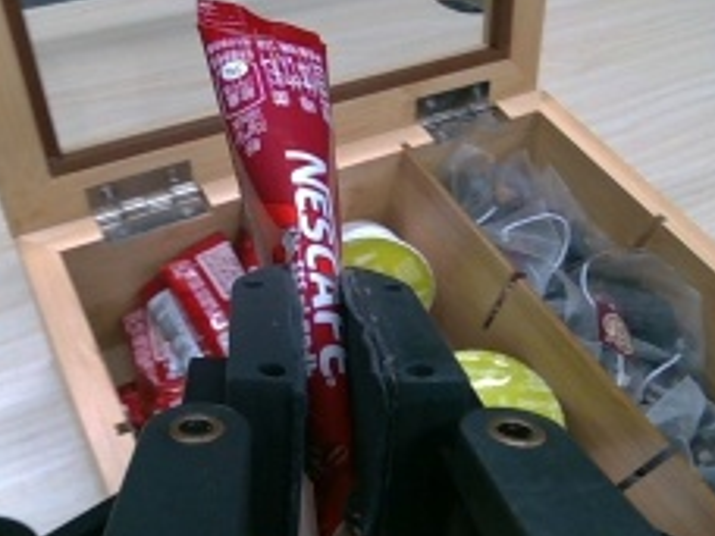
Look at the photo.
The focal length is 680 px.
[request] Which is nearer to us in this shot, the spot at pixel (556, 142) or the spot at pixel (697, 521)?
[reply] the spot at pixel (697, 521)
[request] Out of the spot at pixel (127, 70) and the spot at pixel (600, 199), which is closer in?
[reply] the spot at pixel (600, 199)
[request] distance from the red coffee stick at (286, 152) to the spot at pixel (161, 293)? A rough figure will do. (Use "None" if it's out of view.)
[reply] approx. 141 millimeters
